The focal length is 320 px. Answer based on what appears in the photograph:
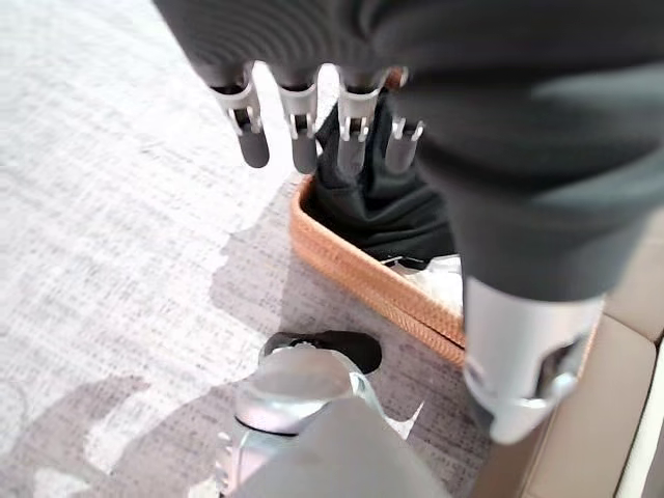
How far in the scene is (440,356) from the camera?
60.6 centimetres

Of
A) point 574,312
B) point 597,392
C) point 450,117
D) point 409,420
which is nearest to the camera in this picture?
point 450,117

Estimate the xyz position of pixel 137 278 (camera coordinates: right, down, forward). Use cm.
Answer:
(-36.3, 1.9, 58.4)

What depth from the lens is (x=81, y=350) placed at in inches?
21.42

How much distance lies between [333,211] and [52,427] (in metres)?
0.565

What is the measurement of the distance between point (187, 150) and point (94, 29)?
0.373 meters

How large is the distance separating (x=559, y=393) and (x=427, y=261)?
1.214 ft

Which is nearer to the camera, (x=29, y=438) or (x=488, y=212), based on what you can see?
(x=488, y=212)

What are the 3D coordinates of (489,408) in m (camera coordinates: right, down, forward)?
(0.059, 0.056, 0.130)

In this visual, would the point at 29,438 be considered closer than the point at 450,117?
No

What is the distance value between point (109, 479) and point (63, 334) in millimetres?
247

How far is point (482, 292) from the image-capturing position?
0.090 metres

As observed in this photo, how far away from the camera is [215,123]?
2.227ft

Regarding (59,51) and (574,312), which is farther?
(59,51)

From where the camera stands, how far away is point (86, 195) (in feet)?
1.989

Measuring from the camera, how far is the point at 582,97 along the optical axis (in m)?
0.050

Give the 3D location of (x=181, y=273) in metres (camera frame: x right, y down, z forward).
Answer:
(-0.291, 0.010, 0.597)

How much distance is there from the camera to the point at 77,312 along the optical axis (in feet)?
1.826

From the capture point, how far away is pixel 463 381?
616 millimetres

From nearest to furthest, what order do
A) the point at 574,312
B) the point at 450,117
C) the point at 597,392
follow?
the point at 450,117
the point at 574,312
the point at 597,392

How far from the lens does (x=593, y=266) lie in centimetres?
7.4

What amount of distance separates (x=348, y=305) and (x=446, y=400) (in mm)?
255

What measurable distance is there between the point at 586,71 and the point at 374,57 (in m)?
0.038
